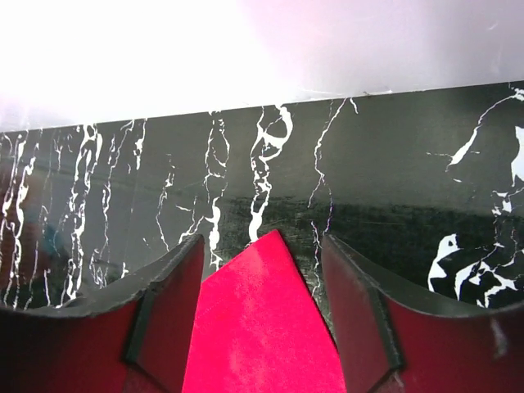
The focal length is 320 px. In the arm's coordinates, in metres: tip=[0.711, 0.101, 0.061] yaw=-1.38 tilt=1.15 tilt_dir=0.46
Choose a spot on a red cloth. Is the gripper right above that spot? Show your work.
Red cloth: at (260, 339)
Where the gripper would land: (299, 246)
Offset right in the picture ≈ -0.028 m
Offset up in the picture ≈ -0.053 m
Picture right, in the arm's axes = (cos(yaw), sin(yaw)) = (cos(-1.38), sin(-1.38)) = (0.190, -0.982)
Picture up, in the arm's axes = (-sin(yaw), cos(yaw)) = (0.982, 0.190)
Move = offset right * picture right + offset up * picture up = -0.028 * (0.190, -0.982) + (-0.053) * (0.982, 0.190) = (-0.057, 0.017) m
Goal = tip + move = (0.711, 0.101) + (-0.057, 0.017) = (0.654, 0.118) m
Length of the move = sqrt((-0.057)^2 + 0.017^2) = 0.059 m
Lined up (within 0.02 m)? 0.059 >= 0.02, so no
